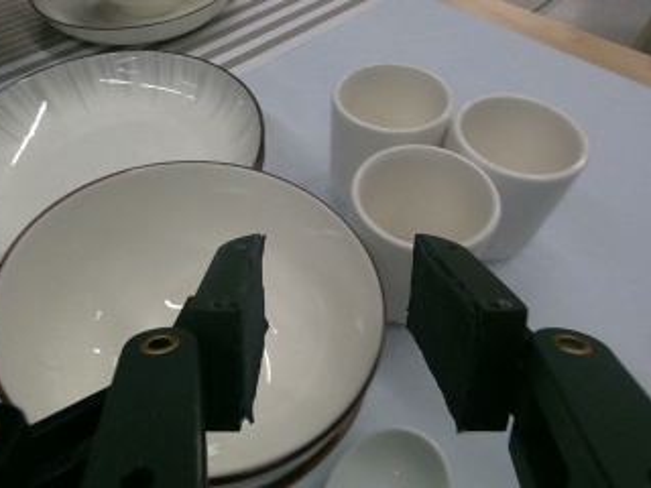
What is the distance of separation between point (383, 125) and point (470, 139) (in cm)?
5.7

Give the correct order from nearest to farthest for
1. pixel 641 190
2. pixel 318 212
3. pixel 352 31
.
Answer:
pixel 318 212, pixel 641 190, pixel 352 31

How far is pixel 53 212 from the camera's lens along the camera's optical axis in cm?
13.9

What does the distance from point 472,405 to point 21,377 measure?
11.4 centimetres

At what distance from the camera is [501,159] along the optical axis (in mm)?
252

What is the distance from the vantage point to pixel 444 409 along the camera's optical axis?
20.3cm

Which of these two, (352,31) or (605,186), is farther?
(352,31)

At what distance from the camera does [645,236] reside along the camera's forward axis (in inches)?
10.56

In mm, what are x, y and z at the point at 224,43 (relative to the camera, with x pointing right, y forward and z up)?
(-88, 379, 174)

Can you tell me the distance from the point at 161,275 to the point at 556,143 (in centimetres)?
19.8

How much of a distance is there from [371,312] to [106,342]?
96mm

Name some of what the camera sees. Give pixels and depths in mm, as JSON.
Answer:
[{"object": "ribbed plate", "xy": [94, 131], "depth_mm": 287}]

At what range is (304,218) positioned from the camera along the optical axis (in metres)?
0.17

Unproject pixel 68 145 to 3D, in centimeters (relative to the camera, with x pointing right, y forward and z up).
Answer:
(-16.8, 27.8, 6.4)

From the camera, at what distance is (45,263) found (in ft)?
0.45

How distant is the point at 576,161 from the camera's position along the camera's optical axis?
0.684ft

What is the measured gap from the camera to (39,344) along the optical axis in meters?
0.13

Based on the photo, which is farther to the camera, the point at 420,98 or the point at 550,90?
the point at 550,90
